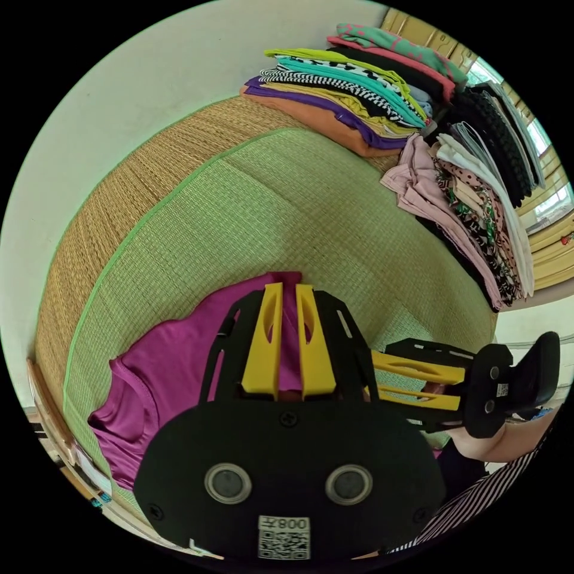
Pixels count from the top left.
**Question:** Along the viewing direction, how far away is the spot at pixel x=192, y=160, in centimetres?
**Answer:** 19.8 cm

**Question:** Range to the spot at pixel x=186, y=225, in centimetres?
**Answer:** 18.5 cm

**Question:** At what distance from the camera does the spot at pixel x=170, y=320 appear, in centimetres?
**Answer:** 13.6 cm

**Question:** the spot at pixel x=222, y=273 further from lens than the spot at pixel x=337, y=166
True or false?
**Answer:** false

